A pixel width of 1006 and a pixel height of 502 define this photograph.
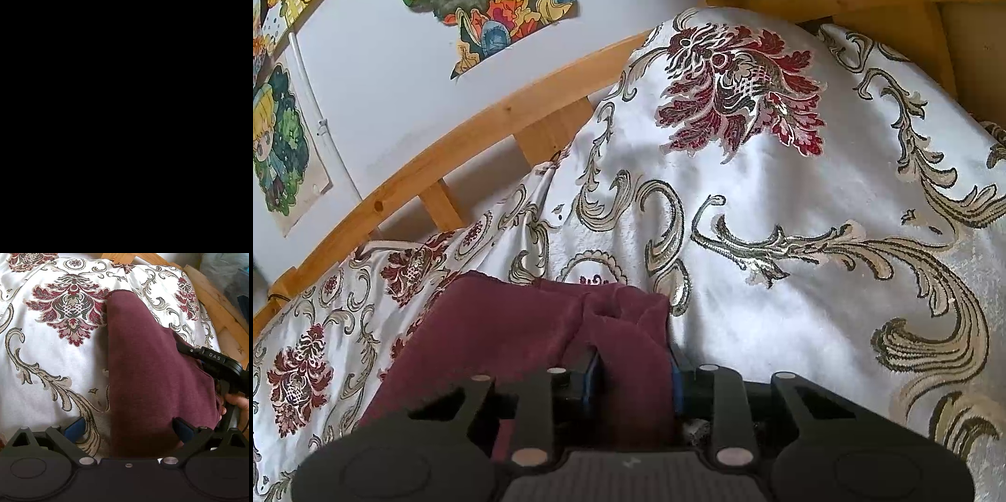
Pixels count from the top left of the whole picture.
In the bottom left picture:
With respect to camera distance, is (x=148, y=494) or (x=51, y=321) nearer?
(x=148, y=494)

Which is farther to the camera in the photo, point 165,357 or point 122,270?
point 122,270

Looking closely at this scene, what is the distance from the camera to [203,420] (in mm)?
164

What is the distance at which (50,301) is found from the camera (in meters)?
0.189

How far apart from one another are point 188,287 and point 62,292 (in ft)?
1.342

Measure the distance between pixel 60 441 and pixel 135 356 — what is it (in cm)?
11.6

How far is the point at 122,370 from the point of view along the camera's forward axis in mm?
157

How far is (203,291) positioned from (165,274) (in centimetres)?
21.0

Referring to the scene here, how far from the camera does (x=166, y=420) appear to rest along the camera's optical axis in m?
0.136

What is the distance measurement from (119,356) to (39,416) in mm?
108

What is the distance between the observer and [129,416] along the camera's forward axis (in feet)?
0.449

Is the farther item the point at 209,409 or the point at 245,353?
the point at 245,353

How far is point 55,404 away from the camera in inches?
5.28

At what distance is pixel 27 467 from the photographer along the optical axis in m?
0.045

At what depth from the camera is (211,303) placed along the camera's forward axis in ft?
1.442

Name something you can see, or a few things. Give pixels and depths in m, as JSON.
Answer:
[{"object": "maroon cloth", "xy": [146, 367], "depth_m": 0.155}]

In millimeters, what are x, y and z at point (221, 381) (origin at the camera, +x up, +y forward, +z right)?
(-6, 225, 182)

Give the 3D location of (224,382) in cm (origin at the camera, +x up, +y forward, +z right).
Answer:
(-0.7, 22.0, 18.6)
